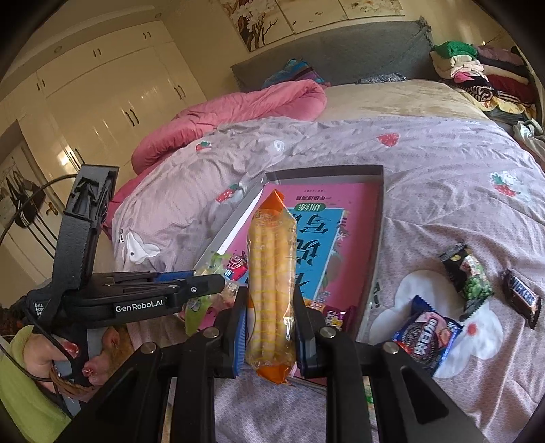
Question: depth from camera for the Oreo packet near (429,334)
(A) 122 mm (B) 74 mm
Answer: (A)

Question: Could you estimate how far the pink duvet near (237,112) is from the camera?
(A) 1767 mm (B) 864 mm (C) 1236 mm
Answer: (B)

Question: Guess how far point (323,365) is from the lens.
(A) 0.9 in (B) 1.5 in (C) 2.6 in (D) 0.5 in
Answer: (C)

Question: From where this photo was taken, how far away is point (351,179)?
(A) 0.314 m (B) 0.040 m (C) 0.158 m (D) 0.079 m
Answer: (A)

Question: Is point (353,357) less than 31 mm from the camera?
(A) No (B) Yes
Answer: (A)

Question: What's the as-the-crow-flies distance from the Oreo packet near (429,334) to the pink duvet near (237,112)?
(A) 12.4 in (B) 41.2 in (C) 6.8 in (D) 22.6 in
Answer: (B)

